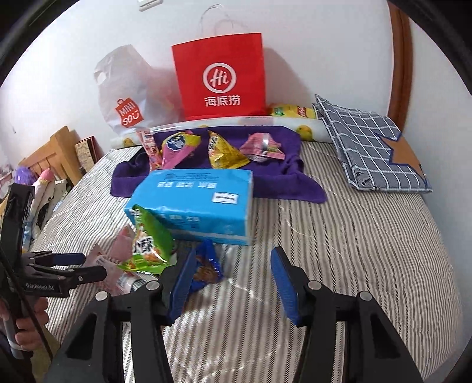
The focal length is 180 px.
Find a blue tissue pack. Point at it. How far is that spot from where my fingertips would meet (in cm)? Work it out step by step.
Where the fingertips would meet: at (234, 255), depth ≈ 12.9 cm
Blue tissue pack: at (195, 200), depth ≈ 19.5 cm
Forward = object depth − fingertip depth = 19.5 − 12.9 = 6.6 cm
Right of the fingertips ≈ -4.3 cm
Down from the fingertips ≈ -4.2 cm
Distance = √(forward² + right² + down²) = √(6.6² + (-4.3)² + (-4.2)²) = 8.9 cm
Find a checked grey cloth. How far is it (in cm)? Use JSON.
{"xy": [366, 147], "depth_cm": 30.7}
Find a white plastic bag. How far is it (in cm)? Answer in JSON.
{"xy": [124, 91], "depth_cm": 36.2}
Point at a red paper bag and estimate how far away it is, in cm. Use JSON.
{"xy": [220, 76], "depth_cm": 36.8}
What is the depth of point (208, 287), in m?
0.181
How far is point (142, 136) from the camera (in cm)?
32.6
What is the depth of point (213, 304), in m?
0.167
